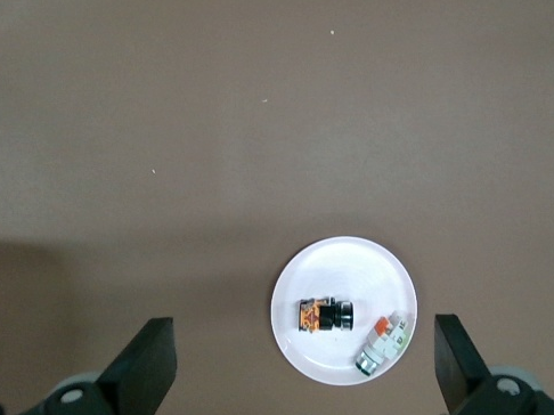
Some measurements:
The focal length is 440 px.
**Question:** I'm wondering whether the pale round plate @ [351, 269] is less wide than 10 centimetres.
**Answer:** no

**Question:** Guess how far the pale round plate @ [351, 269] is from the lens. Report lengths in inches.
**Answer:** The camera is 22.4 inches from the pale round plate @ [351, 269].

